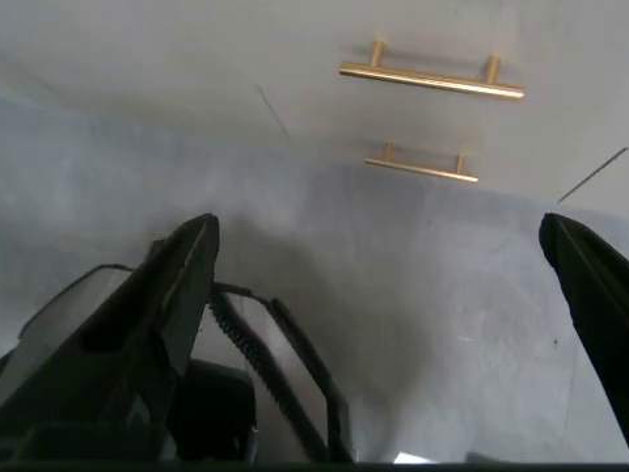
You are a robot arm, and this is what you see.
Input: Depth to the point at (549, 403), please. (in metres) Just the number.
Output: 0.638
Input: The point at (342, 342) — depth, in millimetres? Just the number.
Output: 748
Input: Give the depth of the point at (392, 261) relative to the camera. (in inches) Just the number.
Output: 29.0
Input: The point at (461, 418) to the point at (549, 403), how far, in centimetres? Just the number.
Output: 13.8
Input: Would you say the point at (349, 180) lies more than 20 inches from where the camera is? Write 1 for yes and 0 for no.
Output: 1
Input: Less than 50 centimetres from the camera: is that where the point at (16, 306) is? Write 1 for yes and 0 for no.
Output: 0
